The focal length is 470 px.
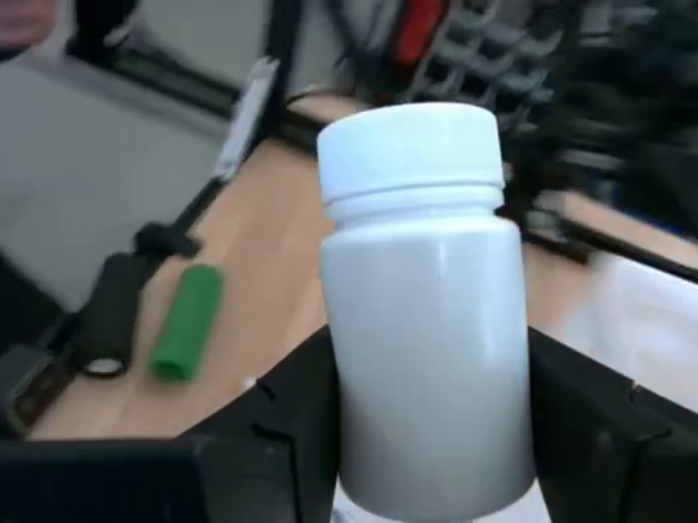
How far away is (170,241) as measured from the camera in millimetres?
463

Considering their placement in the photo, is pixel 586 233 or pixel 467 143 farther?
pixel 586 233

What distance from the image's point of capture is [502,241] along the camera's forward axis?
81 mm

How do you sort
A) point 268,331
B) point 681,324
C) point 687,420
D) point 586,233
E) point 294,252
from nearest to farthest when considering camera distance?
point 687,420, point 681,324, point 268,331, point 294,252, point 586,233

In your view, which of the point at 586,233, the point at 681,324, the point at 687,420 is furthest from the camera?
the point at 586,233

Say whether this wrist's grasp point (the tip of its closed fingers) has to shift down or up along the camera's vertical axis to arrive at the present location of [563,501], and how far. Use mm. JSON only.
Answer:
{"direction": "down", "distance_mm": 22}

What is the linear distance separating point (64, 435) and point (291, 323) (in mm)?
192

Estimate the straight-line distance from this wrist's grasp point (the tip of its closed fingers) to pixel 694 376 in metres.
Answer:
0.335

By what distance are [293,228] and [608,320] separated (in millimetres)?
334

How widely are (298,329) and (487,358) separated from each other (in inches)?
14.89

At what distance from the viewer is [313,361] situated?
0.277ft

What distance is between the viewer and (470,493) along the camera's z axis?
7.8cm

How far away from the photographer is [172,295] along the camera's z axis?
0.433 m

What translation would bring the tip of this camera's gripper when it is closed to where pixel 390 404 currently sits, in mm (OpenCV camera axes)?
(-12, 5, -28)

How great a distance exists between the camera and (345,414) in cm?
8.7

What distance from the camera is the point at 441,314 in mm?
78

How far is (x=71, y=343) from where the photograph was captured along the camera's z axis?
1.163 ft

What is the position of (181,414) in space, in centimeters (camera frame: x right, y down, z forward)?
(-12.7, 11.7, 36.7)

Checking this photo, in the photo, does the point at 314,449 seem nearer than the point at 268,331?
Yes

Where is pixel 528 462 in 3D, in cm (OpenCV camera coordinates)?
(3.3, 3.7, 8.4)

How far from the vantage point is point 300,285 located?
1.584 feet

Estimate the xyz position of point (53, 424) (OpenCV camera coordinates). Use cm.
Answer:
(-20.4, 11.3, 34.0)

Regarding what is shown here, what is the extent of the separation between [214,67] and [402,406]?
0.679 m

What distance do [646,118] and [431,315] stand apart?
37.0 cm

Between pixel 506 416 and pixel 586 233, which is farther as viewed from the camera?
pixel 586 233

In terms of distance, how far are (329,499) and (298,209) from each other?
0.485 m

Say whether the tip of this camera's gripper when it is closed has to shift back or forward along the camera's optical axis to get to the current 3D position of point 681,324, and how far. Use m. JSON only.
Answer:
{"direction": "forward", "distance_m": 0.204}
